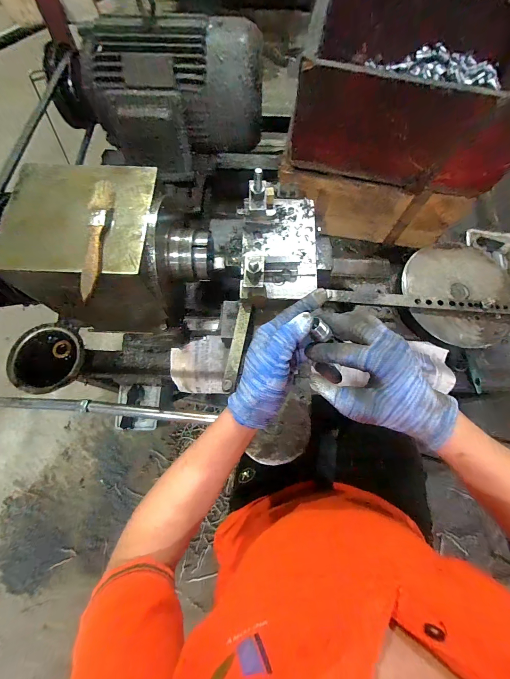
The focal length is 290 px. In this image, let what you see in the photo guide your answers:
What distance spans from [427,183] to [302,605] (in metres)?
0.612

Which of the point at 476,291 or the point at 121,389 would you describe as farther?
the point at 121,389

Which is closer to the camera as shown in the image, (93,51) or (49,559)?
(93,51)

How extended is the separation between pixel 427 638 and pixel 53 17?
3.524ft

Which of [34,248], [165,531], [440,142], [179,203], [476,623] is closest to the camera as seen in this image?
[476,623]

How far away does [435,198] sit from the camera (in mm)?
532

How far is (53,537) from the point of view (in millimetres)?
1184

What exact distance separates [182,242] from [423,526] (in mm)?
604

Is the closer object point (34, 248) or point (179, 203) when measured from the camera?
point (34, 248)

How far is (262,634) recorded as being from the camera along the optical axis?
199mm

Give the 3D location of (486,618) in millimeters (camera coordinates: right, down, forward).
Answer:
(150, 181, 192)

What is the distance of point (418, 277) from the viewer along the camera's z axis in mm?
496

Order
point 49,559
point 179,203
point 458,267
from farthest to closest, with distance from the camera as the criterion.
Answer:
1. point 49,559
2. point 179,203
3. point 458,267

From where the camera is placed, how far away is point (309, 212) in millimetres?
470

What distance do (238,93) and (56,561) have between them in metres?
1.636

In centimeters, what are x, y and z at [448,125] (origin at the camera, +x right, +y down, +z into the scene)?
(29.0, -32.0, 44.1)

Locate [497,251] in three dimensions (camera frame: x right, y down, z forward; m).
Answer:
(0.543, -0.196, 0.658)

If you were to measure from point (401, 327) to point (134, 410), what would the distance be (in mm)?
451

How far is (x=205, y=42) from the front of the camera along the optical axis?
1.554 ft

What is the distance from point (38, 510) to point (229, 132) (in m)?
1.520

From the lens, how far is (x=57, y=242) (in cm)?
36.8

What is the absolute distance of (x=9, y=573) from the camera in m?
1.119

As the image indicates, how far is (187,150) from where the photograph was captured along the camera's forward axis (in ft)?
1.735
